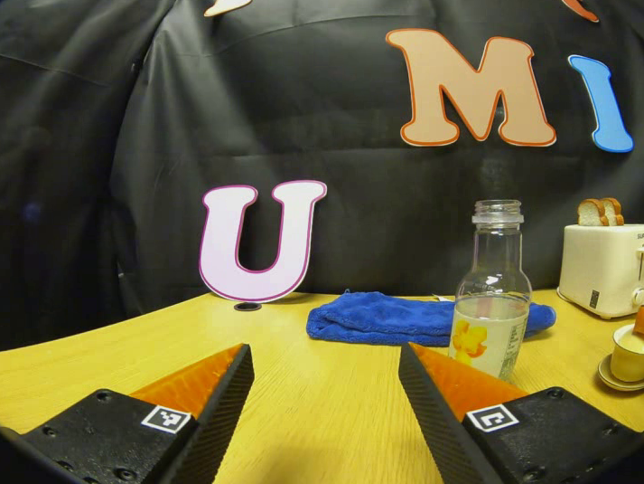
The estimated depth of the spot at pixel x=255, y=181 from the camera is 69 cm.
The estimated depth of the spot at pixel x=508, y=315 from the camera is 18 cm.
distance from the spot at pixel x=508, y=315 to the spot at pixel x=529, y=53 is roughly 71 cm
